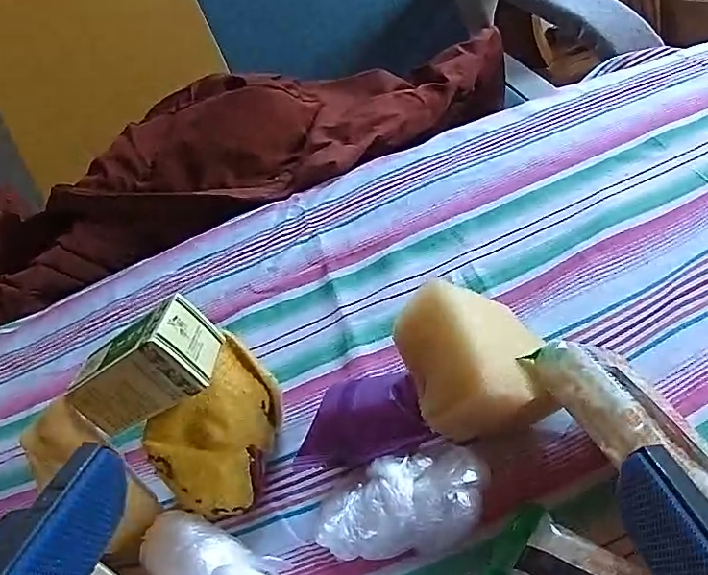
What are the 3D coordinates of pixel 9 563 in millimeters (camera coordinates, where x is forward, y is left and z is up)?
(68, 50, -40)

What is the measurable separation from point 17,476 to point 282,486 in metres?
0.191

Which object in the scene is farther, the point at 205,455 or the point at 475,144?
the point at 475,144

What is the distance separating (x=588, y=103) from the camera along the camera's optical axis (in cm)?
39.7

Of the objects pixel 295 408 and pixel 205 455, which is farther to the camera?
pixel 295 408

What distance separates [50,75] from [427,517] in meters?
0.892

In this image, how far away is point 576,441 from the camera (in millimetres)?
230

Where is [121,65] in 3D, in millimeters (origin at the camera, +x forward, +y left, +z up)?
(819, 361, 340)

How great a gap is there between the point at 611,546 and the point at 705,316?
0.123 metres

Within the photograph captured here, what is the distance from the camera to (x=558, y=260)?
11.93 inches

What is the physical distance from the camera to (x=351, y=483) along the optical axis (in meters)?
0.230

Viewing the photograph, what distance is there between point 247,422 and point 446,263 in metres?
0.146

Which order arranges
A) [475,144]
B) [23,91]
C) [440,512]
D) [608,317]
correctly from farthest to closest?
[23,91] > [475,144] > [608,317] > [440,512]

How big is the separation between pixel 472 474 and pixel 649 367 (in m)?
0.099

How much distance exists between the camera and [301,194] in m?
0.436

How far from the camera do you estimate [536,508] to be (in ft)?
0.667

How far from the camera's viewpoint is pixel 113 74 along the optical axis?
0.824m

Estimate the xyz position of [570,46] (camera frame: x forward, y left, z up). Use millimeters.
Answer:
(1204, -490, 548)

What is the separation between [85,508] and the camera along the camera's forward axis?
0.305 feet

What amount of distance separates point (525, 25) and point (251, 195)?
3.147 feet

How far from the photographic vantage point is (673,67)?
39.7 centimetres

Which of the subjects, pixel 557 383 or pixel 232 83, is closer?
pixel 557 383

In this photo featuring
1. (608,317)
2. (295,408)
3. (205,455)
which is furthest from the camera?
(295,408)
